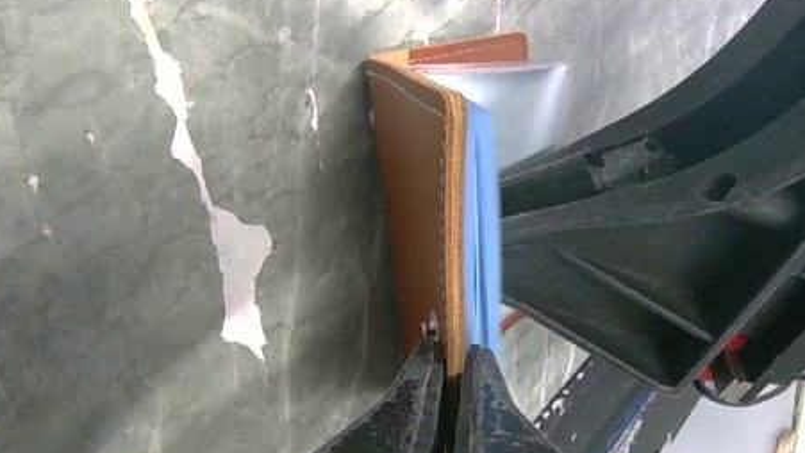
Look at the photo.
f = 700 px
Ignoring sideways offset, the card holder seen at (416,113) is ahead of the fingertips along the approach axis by 41 mm.
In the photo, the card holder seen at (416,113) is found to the left of the gripper.
